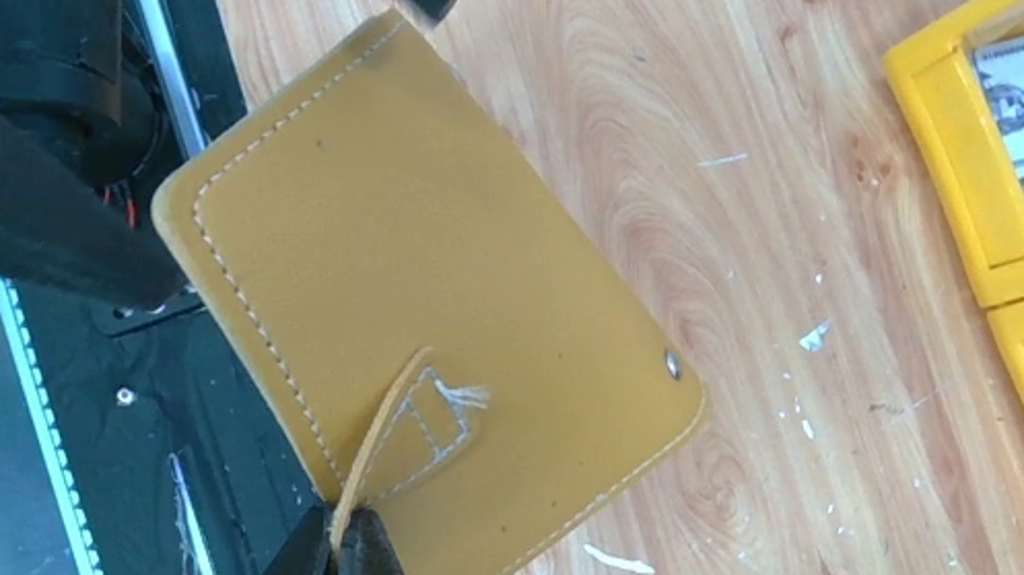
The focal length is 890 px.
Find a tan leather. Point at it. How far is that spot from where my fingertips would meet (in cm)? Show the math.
Where the fingertips would meet: pixel (345, 526), depth: about 14.9 cm
Tan leather: pixel (435, 322), depth: about 13.6 cm
Ahead = object depth - fingertip depth = 13.6 - 14.9 = -1.3 cm
Right of the fingertips: about 1.4 cm
Down from the fingertips: about -3.3 cm
Total distance = sqrt(ahead^2 + right^2 + down^2) = sqrt((-1.3)^2 + 1.4^2 + (-3.3)^2) = 3.8 cm
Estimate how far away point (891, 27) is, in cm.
40.7
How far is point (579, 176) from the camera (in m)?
0.423
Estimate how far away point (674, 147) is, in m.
0.418
